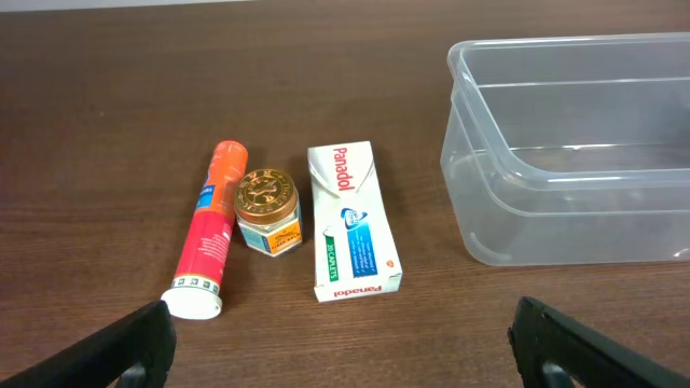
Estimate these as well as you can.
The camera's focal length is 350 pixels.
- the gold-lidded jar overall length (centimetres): 6.0
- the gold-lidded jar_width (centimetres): 3.9
